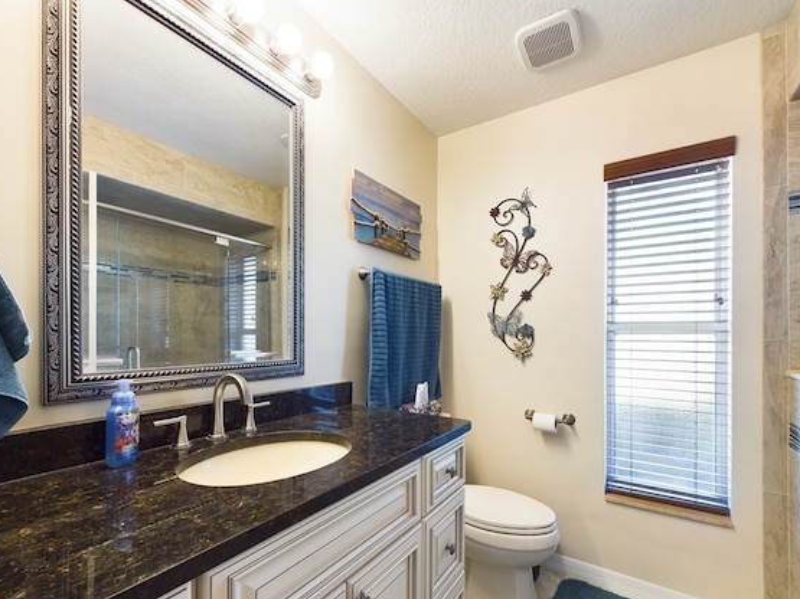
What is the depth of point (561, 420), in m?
1.81
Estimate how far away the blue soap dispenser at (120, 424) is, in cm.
84.7
